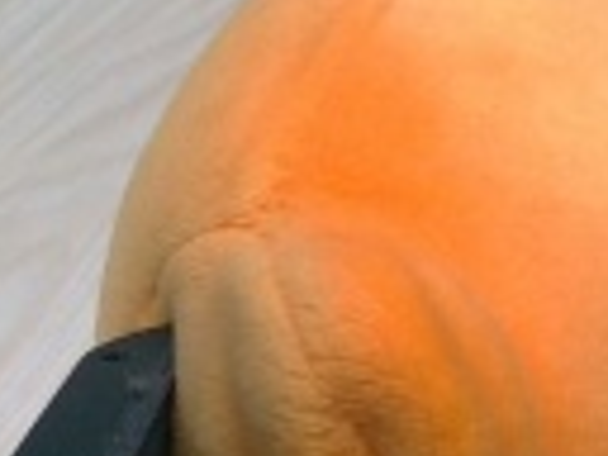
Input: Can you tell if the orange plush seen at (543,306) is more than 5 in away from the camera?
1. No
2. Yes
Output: 1
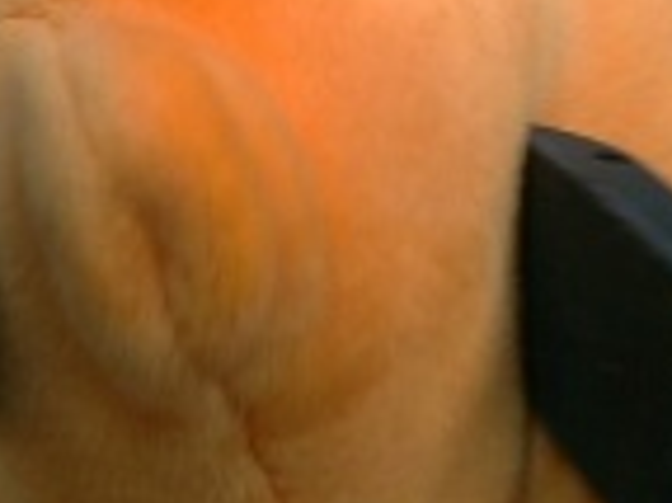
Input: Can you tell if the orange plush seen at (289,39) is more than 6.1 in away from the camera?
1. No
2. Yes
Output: 1
